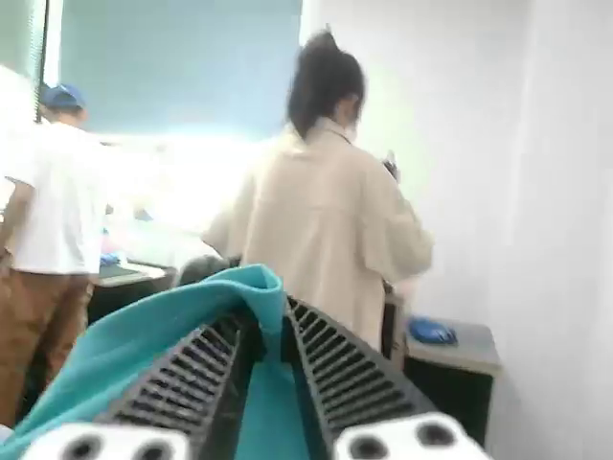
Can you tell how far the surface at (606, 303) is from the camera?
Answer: 155.7 cm.
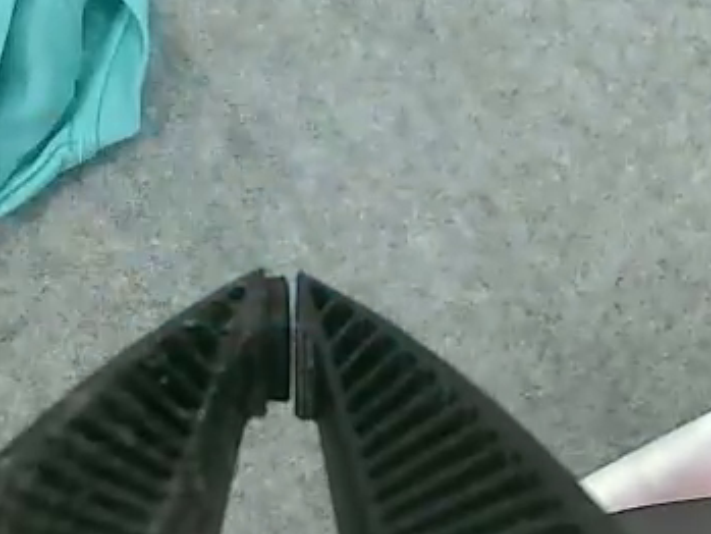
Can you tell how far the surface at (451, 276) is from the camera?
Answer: 31.6 cm.
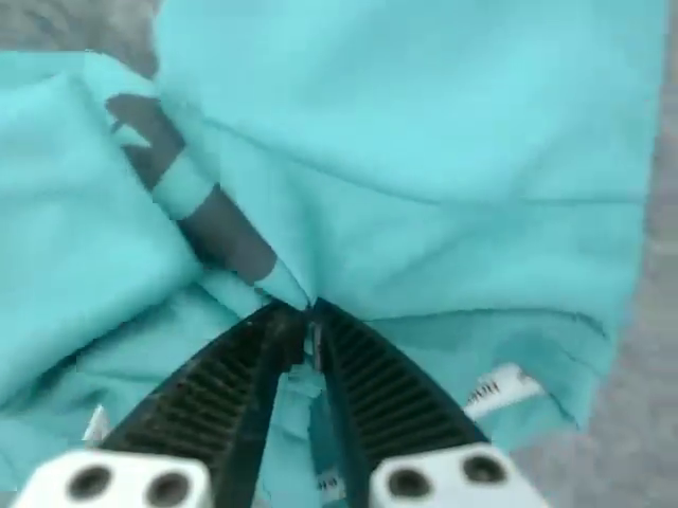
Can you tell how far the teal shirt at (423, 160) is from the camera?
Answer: 12.0 cm.
